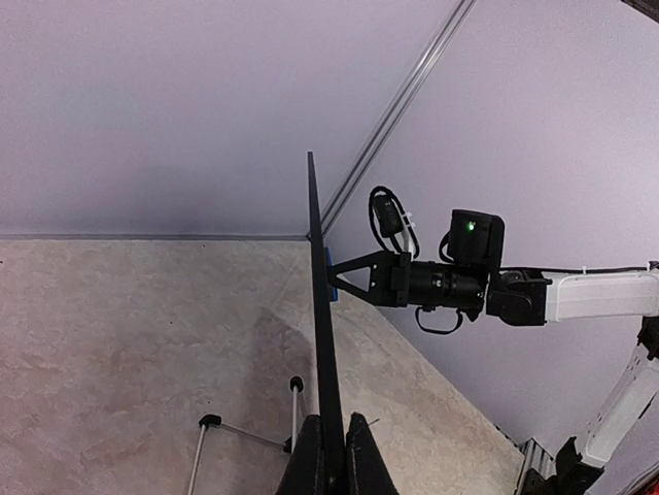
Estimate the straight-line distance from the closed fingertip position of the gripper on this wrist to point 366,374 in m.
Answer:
0.509

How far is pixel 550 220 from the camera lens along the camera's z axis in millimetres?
637

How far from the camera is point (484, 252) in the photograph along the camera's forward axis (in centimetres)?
41.6

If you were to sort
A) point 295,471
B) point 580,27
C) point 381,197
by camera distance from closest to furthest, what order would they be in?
point 295,471
point 381,197
point 580,27

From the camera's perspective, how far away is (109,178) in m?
0.470

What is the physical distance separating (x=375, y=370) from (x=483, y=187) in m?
0.437

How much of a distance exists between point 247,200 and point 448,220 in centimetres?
44.0

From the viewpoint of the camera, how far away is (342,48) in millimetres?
608

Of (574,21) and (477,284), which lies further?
(574,21)

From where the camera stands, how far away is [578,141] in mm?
592

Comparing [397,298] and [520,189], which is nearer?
[397,298]

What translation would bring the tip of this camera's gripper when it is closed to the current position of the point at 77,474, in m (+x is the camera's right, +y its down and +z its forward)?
(-0.220, 0.145, 0.123)

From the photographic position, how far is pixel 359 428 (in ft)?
0.272

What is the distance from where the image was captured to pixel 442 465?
1.545ft

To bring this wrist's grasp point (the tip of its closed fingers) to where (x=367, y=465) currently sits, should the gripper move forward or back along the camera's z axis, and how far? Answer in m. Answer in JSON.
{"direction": "back", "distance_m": 0.027}

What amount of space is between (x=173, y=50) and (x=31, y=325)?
0.389m

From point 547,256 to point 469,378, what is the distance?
31.8cm

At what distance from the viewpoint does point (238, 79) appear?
0.517m

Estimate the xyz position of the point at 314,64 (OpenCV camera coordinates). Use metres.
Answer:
(-0.028, -0.326, 0.593)

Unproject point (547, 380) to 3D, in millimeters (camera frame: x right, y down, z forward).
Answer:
(454, 276, 635)

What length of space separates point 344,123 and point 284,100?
18.6 cm

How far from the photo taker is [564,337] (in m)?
0.618

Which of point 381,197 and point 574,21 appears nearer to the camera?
point 381,197

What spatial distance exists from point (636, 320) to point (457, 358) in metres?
0.405

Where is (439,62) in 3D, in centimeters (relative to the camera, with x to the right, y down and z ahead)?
(25.7, -43.9, 76.0)

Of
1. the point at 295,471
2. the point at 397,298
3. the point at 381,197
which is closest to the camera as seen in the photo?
the point at 295,471

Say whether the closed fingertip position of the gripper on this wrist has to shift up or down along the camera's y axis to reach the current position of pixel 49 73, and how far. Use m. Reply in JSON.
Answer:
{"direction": "up", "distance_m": 0.261}
